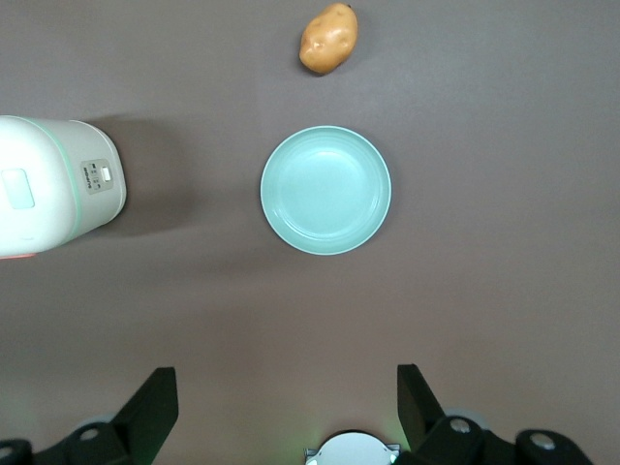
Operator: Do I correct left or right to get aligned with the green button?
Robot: Left.
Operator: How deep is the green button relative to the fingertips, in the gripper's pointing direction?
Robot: 26.6 centimeters.
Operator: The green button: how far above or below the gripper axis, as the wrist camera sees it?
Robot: Up 8.0 centimeters.
